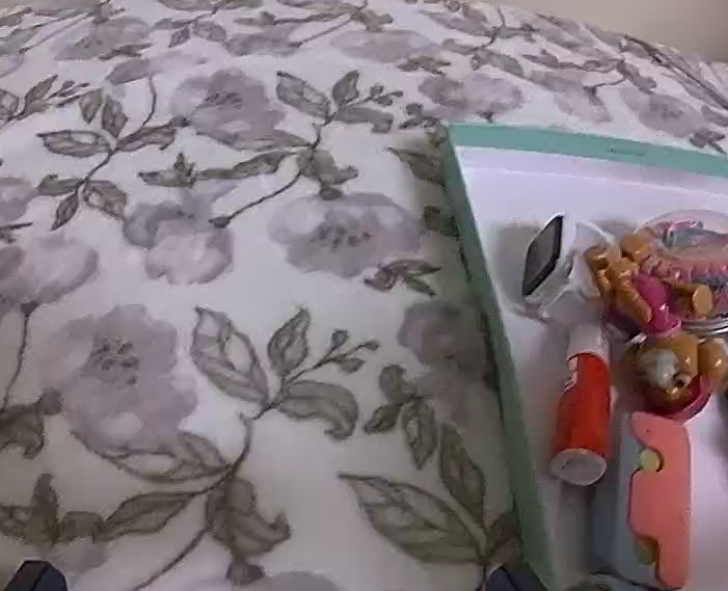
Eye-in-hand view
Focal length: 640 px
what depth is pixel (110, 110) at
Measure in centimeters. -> 37.5 cm
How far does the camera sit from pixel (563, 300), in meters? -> 0.273 m
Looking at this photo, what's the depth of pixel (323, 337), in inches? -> 10.9 in
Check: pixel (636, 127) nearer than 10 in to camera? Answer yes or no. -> No
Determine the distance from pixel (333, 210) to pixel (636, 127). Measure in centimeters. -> 24.0 cm
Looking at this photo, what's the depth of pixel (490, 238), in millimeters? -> 322 mm
